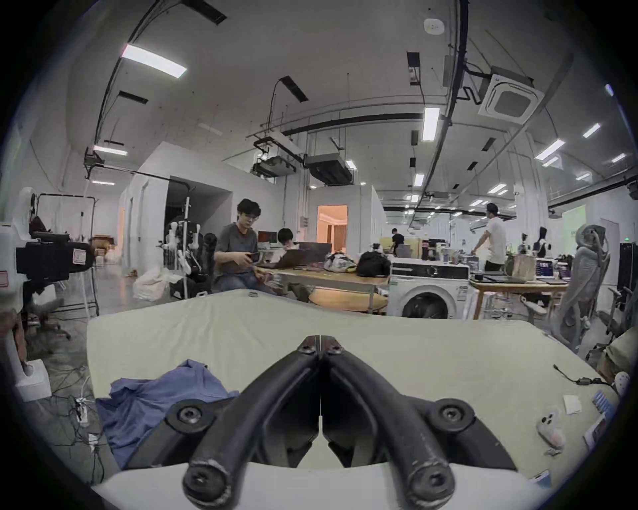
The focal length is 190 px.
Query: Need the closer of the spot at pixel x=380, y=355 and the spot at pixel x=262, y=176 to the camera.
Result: the spot at pixel x=380, y=355
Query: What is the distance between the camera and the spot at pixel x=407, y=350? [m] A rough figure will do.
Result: 0.6 m
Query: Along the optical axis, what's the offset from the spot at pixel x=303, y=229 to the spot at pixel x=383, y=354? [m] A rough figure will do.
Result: -6.0 m
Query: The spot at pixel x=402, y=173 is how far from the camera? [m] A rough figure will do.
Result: 7.8 m
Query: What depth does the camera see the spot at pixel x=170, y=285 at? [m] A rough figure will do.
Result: 2.4 m
